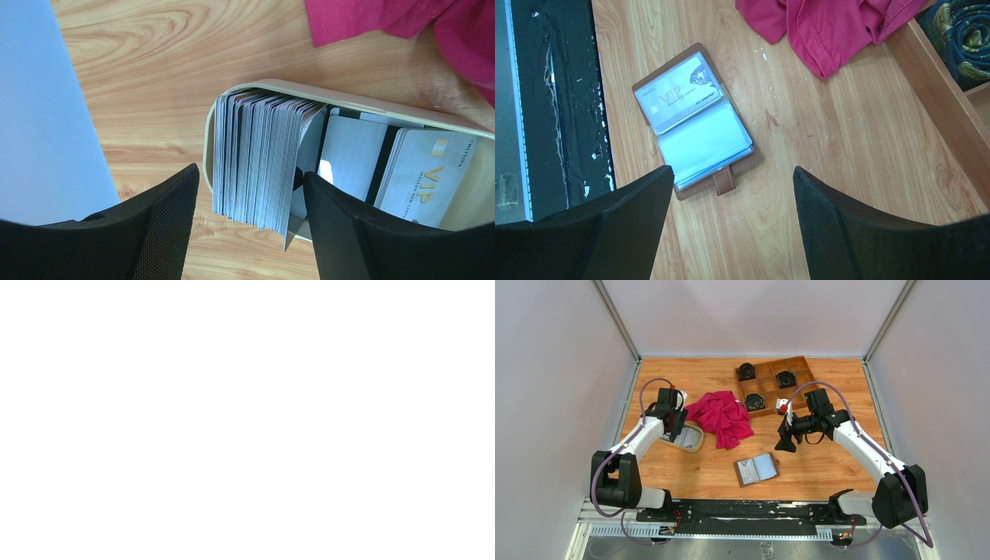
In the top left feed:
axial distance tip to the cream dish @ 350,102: 2.5cm
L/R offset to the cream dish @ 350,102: 5.4cm to the right
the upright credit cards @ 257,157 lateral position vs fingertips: 0.3cm to the right
